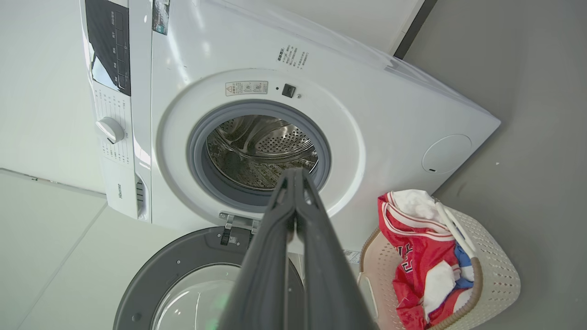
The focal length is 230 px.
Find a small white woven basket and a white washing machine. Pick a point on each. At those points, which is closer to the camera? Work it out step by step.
Small white woven basket: at (496, 287), depth: about 34.3 cm
White washing machine: at (241, 94), depth: about 43.9 cm
Depths: 34.3 < 43.9
Answer: small white woven basket
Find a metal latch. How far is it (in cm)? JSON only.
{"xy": [239, 221], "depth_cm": 65.8}
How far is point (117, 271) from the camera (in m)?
1.12
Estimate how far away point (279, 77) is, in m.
0.41
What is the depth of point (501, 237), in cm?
44.1
